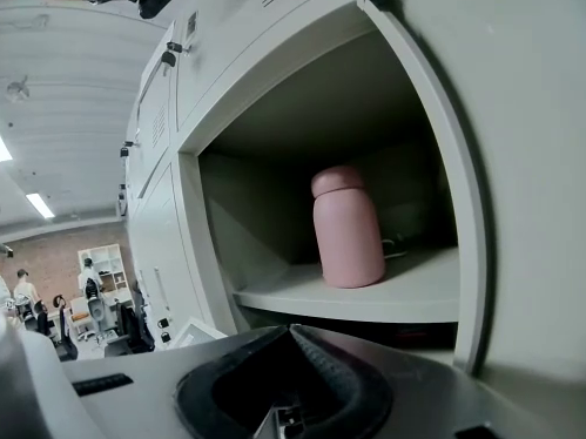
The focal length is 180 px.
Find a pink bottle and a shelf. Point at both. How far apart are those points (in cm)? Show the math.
Pink bottle: pixel (348, 227), depth ≈ 17.8 cm
Shelf: pixel (382, 294), depth ≈ 15.3 cm
Offset in the image plane ≈ 7.0 cm
Depth offset = 17.8 - 15.3 = 2.5 cm
Straight-line distance = sqrt(offset in the image plane^2 + depth offset^2) = sqrt(7.0^2 + 2.5^2) = 7.4 cm
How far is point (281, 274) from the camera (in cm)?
33.4
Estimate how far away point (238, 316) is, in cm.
26.1
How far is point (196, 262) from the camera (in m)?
0.204
